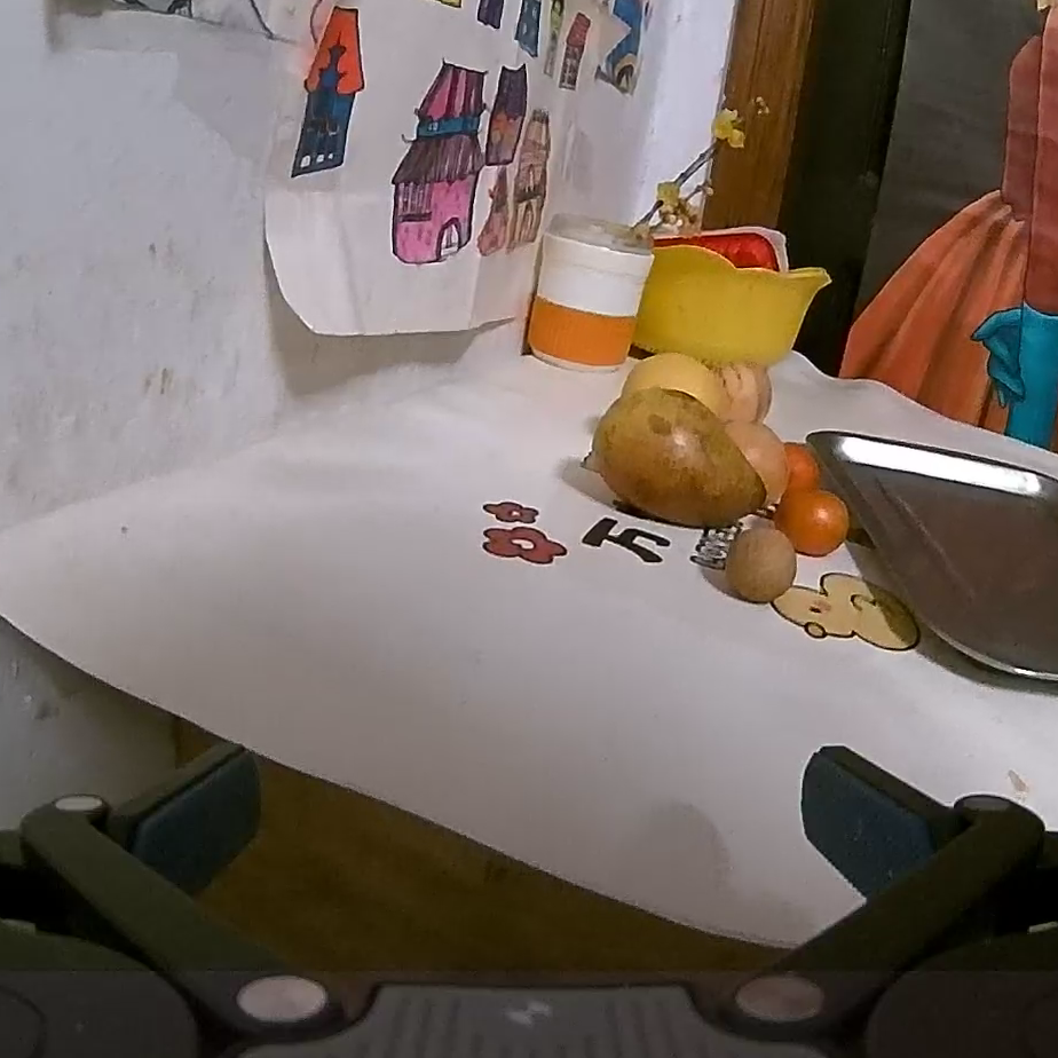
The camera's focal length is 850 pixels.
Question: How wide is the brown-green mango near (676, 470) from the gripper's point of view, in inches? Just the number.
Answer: 2

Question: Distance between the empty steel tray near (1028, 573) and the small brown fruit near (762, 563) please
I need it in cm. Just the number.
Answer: 20

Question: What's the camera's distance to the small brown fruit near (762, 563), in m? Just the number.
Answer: 0.29

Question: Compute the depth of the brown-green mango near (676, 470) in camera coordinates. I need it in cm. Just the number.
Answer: 34

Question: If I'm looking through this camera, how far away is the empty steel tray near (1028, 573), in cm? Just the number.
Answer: 39

